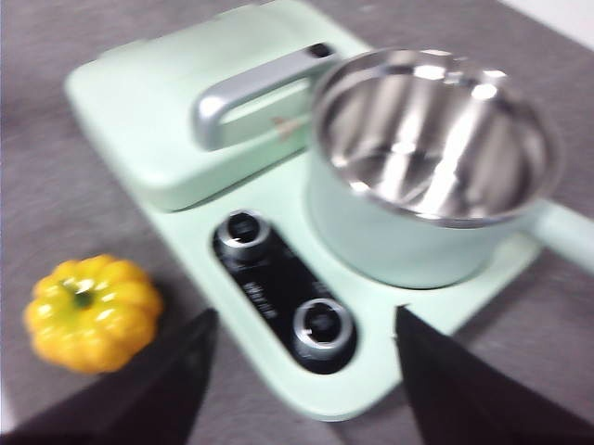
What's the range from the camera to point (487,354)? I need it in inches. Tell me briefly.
12.9 inches or so.

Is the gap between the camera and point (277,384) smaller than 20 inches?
Yes

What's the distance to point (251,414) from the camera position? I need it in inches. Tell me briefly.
11.4 inches.

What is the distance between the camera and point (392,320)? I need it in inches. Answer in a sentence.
I'd estimate 11.0 inches.

